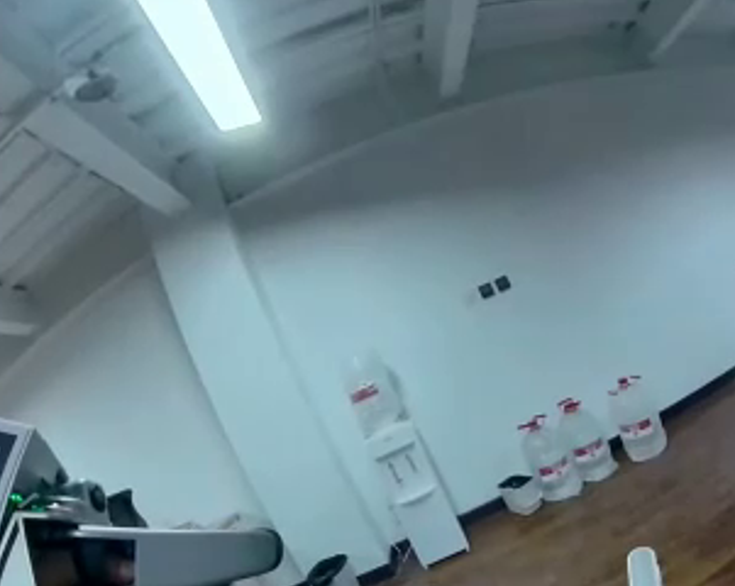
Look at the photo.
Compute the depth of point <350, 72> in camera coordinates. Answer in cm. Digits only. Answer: 244.2
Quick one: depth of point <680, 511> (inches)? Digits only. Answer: 41.2
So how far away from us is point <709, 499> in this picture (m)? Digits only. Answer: 0.999
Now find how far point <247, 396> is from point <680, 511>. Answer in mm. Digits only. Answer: 2371
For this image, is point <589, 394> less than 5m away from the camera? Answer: Yes
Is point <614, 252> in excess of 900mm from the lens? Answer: Yes
